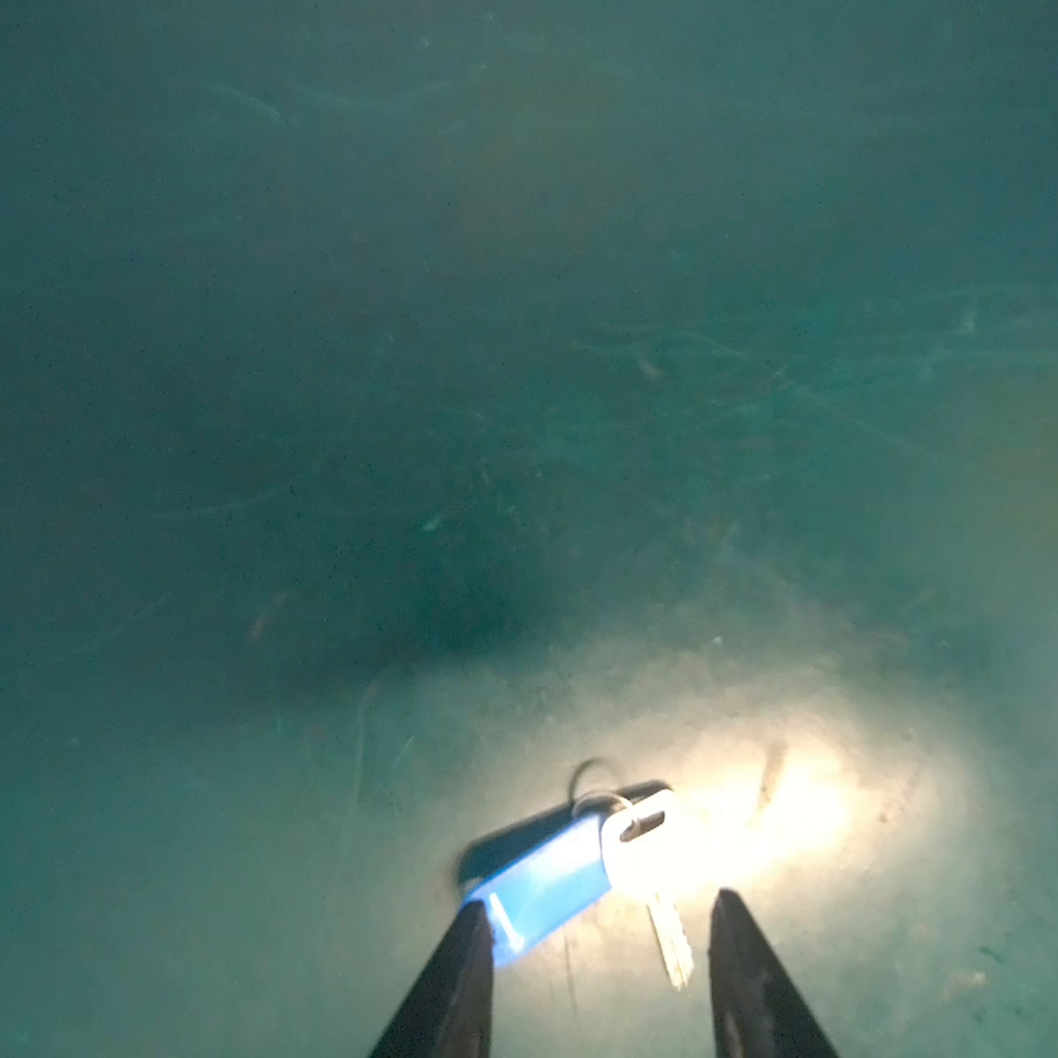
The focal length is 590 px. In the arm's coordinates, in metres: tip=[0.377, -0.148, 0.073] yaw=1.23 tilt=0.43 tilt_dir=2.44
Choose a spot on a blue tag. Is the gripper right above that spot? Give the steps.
Blue tag: pixel (541, 893)
Where the gripper would land: (552, 777)
Gap right in the picture: about -0.003 m
Gap up in the picture: about -0.027 m
Picture right, in the arm's axes = (cos(yaw), sin(yaw)) = (cos(1.23), sin(1.23)) = (0.334, 0.942)
Picture up, in the arm's axes = (-sin(yaw), cos(yaw)) = (-0.942, 0.334)
Move = gap right * picture right + gap up * picture up = -0.003 * (0.334, 0.942) + (-0.027) * (-0.942, 0.334) = (0.024, -0.012) m
Target = tip + move = (0.377, -0.148) + (0.024, -0.012) = (0.401, -0.160) m
Length of the move = sqrt(0.024^2 + (-0.012)^2) = 0.027 m
Lined up (within 0.02 m)? 0.027 >= 0.02, so no
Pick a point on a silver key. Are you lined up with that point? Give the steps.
Silver key: pixel (641, 830)
Where the gripper would land: (552, 777)
Gap right in the picture: about 0.024 m
Gap up in the picture: about -0.014 m
Picture right, in the arm's axes = (cos(yaw), sin(yaw)) = (cos(1.23), sin(1.23)) = (0.334, 0.942)
Picture up, in the arm's axes = (-sin(yaw), cos(yaw)) = (-0.942, 0.334)
Move = gap right * picture right + gap up * picture up = 0.024 * (0.334, 0.942) + (-0.014) * (-0.942, 0.334) = (0.021, 0.018) m
Target = tip + move = (0.377, -0.148) + (0.021, 0.018) = (0.398, -0.130) m
Length of the move = sqrt(0.021^2 + 0.018^2) = 0.028 m
Lined up (within 0.02 m)? 0.028 >= 0.02, so no
